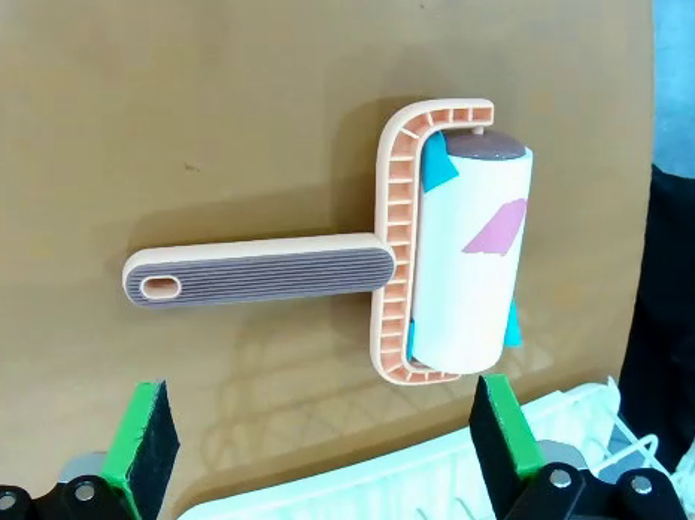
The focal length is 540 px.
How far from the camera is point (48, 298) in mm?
207

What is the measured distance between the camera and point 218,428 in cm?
26.3

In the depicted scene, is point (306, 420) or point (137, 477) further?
point (306, 420)

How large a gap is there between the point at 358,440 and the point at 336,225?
132 millimetres

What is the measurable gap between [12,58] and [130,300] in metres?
0.107

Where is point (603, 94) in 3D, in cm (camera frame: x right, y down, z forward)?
(13.8, -8.7, 25.8)

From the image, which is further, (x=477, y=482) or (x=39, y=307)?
(x=477, y=482)

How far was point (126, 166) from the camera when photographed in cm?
19.8

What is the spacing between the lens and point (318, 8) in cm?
19.8

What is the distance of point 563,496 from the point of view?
0.089 metres

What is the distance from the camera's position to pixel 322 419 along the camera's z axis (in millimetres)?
282

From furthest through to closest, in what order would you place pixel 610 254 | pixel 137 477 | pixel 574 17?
pixel 610 254 → pixel 574 17 → pixel 137 477

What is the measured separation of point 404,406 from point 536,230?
0.121 meters

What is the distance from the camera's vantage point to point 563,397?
0.338 metres

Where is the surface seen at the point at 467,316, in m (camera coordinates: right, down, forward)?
(0.054, 0.025, 0.237)

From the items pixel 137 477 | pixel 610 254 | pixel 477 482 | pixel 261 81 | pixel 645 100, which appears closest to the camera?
pixel 137 477

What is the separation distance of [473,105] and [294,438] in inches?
7.57

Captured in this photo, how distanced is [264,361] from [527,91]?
0.182m

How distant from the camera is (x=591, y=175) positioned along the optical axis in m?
0.276

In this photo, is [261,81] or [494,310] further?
[494,310]

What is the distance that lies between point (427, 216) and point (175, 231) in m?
0.105

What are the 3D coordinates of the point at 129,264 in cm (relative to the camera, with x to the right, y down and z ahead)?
(-8.6, 0.2, 20.2)

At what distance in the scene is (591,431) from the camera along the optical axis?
1.182ft
